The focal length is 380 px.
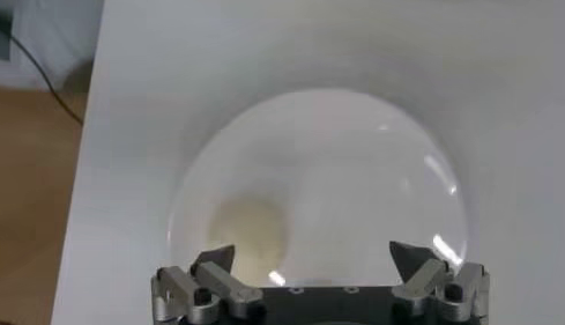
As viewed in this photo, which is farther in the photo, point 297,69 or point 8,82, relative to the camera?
point 8,82

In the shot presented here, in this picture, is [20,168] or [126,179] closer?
[126,179]

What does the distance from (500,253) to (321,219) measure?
0.226 meters

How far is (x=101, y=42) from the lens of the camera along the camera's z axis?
37.8cm

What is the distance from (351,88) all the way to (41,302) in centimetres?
116.3

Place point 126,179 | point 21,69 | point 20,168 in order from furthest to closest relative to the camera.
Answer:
point 20,168
point 21,69
point 126,179

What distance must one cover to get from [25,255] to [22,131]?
0.353m

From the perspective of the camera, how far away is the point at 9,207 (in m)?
1.112

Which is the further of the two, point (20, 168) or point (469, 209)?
point (20, 168)

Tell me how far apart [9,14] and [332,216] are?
2.740 feet

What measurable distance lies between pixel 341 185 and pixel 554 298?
1.019 feet

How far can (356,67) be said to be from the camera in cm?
41.1

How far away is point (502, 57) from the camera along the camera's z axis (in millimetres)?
434

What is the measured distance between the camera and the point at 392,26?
16.32 inches

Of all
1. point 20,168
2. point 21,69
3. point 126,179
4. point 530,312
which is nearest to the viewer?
point 126,179

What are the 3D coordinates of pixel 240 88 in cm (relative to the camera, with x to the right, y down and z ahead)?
(-4.2, -7.6, 39.6)

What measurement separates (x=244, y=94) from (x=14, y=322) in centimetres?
115.8

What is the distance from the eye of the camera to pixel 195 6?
15.24 inches

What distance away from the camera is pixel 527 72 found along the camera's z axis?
43.9 centimetres

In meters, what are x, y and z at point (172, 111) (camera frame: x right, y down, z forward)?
(-0.109, -0.051, 0.388)

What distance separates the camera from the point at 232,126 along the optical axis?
0.385 m

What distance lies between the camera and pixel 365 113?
408 mm

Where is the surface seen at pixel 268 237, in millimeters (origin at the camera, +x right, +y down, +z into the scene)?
(-14, 78, 402)
